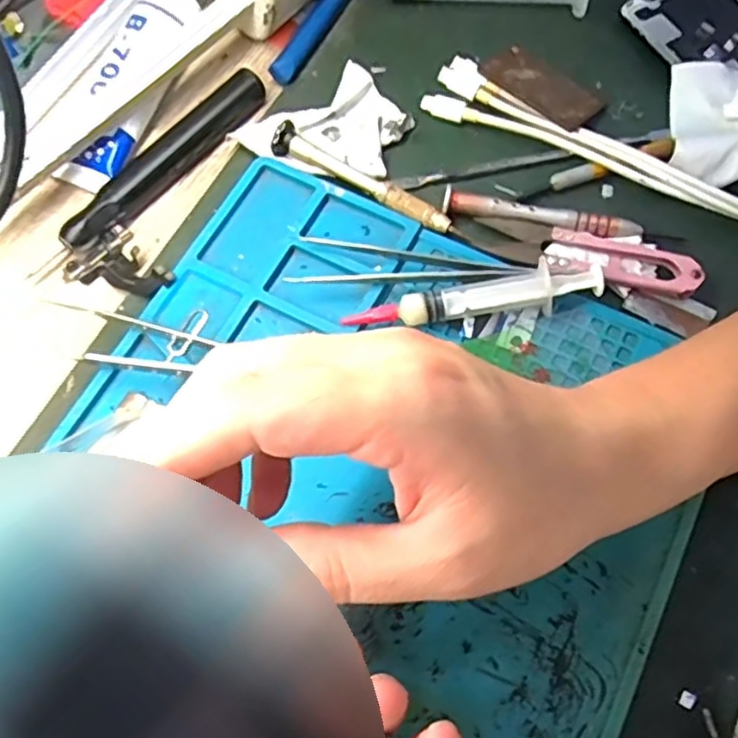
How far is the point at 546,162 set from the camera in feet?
1.07

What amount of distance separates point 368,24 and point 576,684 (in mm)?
341

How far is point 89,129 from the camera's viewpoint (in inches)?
13.20

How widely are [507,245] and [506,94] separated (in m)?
0.09

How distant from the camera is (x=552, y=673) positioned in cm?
23.7

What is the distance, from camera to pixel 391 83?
0.36 m

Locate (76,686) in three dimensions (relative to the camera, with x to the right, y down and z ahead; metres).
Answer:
(-0.077, 0.084, 0.177)

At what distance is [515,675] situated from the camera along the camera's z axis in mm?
238

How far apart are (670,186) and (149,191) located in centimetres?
24.7

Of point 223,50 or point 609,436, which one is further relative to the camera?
point 223,50

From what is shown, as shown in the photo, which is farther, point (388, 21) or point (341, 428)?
point (388, 21)

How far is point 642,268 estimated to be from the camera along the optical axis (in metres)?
0.30

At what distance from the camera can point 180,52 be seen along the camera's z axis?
1.141 feet

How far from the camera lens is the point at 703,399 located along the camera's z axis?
203 mm

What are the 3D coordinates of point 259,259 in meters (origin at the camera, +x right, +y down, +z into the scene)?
(-0.049, -0.050, 0.314)

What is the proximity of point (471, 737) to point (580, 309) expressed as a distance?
0.598 feet

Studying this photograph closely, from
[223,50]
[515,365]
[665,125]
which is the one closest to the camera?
[515,365]

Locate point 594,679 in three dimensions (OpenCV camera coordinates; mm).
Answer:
(84, 115, 235)

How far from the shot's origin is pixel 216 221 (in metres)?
0.32

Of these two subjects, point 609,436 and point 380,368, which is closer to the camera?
point 380,368

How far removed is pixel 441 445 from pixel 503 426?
0.02 meters

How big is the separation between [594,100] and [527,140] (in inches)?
1.83

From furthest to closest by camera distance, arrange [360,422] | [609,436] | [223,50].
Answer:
[223,50]
[609,436]
[360,422]
